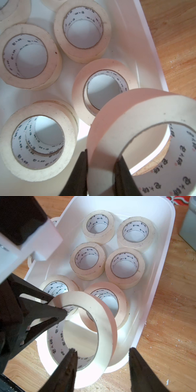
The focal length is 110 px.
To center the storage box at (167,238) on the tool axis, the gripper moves 15.6 cm to the right and 7.7 cm up.
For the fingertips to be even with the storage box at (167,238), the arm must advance 23.1 cm.
